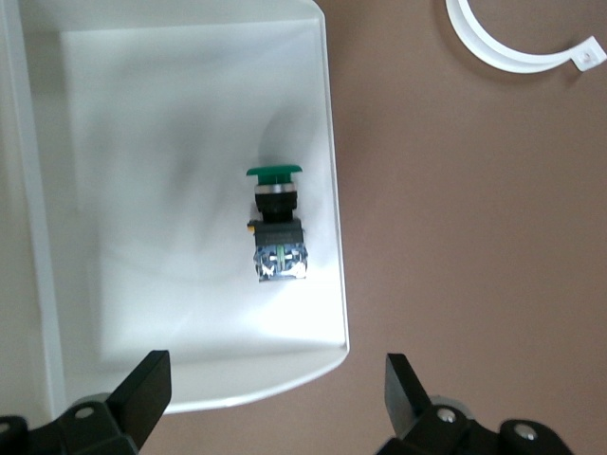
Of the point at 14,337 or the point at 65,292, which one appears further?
the point at 65,292

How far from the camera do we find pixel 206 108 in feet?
0.886

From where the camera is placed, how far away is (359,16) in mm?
341

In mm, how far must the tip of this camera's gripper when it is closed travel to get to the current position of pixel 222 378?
108

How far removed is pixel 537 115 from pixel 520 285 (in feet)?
0.556

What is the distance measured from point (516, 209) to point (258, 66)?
0.279 metres

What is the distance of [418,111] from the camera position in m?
0.350

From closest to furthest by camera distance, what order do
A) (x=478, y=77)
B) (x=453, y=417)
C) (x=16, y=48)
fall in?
1. (x=453, y=417)
2. (x=16, y=48)
3. (x=478, y=77)

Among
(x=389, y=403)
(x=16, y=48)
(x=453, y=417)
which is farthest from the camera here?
(x=16, y=48)

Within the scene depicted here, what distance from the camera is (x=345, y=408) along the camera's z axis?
368 mm

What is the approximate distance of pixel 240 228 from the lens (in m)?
0.275

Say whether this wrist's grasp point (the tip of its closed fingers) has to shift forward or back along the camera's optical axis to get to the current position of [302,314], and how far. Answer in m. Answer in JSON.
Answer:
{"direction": "forward", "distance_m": 0.116}

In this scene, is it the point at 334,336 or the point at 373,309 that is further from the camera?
the point at 373,309

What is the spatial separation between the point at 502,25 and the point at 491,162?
130 mm

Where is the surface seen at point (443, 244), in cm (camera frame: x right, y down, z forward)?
(13.5, 1.5, 36.0)

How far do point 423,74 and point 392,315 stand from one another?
0.235 meters

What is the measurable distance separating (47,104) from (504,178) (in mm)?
393

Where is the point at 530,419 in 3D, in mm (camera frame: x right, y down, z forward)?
(238, 202, 385)

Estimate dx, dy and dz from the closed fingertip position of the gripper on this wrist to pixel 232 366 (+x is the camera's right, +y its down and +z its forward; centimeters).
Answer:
(-4.2, 4.0, 10.0)

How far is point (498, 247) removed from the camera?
363mm

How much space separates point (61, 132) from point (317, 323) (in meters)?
0.233

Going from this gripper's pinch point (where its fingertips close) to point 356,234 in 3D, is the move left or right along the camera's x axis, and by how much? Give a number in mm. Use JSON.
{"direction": "right", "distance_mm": 59}

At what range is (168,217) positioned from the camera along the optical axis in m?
0.272

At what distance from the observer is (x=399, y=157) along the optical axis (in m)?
0.353

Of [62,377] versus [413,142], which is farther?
[413,142]

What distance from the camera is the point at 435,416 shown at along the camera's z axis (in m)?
0.104

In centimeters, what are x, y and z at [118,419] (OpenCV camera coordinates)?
(-5.8, 5.9, 11.2)
